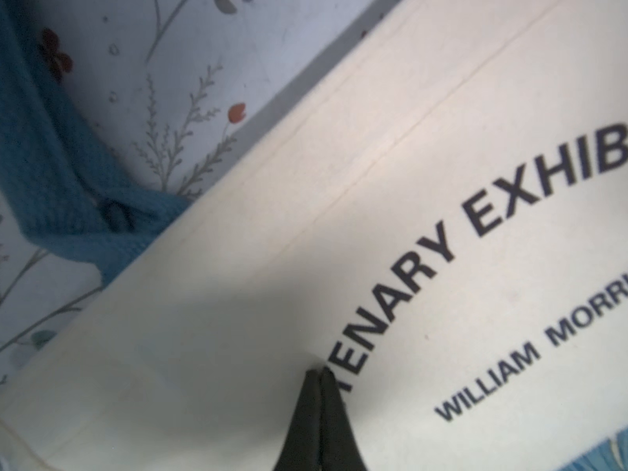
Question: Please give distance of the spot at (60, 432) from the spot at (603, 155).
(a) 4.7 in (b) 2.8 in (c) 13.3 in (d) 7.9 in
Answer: d

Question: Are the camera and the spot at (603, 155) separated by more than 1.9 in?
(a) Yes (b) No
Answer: a

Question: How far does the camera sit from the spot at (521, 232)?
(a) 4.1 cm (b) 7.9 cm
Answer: b

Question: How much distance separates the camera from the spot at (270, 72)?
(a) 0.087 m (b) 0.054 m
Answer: a

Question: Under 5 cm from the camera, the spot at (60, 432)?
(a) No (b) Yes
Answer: a

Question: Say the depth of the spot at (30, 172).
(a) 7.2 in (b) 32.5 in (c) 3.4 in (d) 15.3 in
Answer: c

